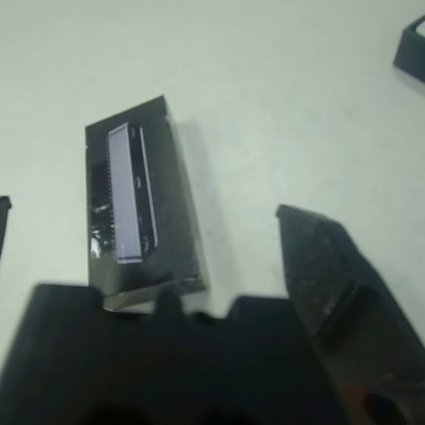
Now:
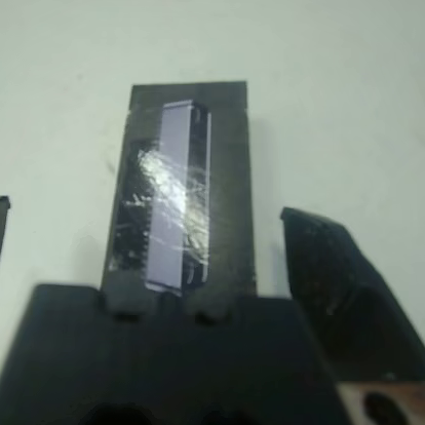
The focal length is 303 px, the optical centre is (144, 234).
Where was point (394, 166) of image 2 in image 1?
[314, 135]
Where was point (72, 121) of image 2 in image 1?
[80, 112]
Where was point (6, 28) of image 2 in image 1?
[51, 44]
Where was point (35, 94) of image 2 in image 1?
[61, 94]
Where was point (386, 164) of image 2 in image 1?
[307, 133]
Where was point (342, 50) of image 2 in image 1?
[301, 32]
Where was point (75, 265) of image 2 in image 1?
[62, 212]
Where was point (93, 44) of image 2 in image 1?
[106, 50]
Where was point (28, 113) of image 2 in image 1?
[54, 108]
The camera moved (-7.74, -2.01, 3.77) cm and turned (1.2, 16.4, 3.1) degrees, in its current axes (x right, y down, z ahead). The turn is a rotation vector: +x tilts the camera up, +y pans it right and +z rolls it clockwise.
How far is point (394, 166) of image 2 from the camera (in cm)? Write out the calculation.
Match in image 1: (314, 135)
Lens distortion: small
Corrected for the turn = (314, 135) rotated by (-1.2, -16.4, -3.1) degrees = (208, 146)
Parallax in x = 208 - 394 = -186 px
Pixels from centre = 208 - 144 = 64 px
Depth = (focal length × move right - pixels from centre × move ahead) / parallax = (303 × (-7.74) - 64 × 3.77) / (-186) = (-2345.22 - 241.28) / (-186) = -2586.5 / (-186) = 13.9 cm
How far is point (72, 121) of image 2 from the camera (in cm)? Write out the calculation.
Match in image 1: (80, 112)
Lens distortion: small
Corrected for the turn = (80, 112) rotated by (-1.2, -16.4, -3.1) degrees = (-26, 112)
Parallax in x = -26 - 72 = -98 px
Pixels from centre = -26 - 144 = -170 px
Depth = (focal length × move right - pixels from centre × move ahead) / parallax = (303 × (-7.74) - (-170) × 3.77) / (-98) = (-2345.22 - (-640.9)) / (-98) = -1704.32 / (-98) = 17.4 cm
